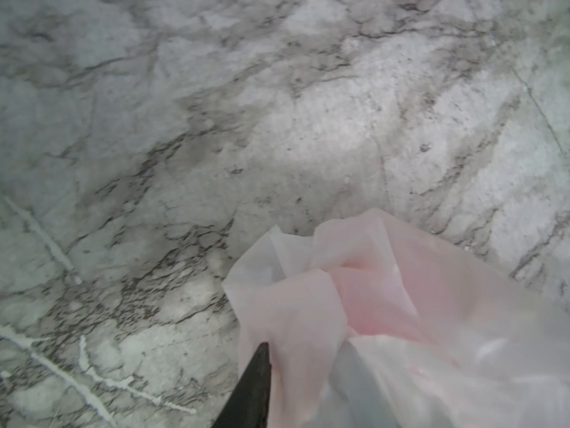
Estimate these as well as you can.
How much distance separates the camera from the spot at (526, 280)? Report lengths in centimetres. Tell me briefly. Close to 17.4 cm.
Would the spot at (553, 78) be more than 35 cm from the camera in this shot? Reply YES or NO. NO.
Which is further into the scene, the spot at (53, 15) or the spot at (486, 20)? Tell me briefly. The spot at (486, 20), it's more distant.
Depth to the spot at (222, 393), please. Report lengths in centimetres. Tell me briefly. Close to 15.1 cm.
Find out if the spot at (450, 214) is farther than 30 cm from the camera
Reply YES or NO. NO.
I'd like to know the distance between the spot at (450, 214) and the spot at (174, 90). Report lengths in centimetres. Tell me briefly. That's roughly 19.8 cm.
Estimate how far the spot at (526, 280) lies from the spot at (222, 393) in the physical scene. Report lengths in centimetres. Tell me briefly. Roughly 23.7 cm.
